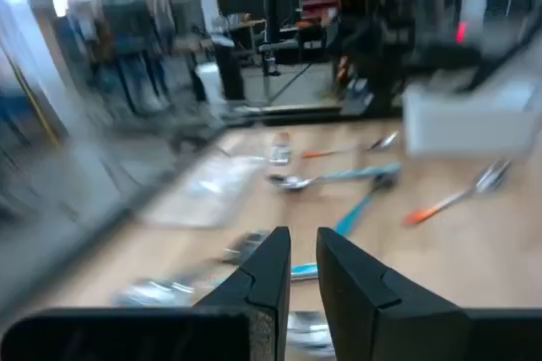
Operator: Is 20cm more than the distance from the fingertips to the teal handle at pixel (389, 168)?
Robot: No
Operator: Distance, please: fingertips to the spoon at pixel (488, 181). In cm, please.
Robot: 40.6cm
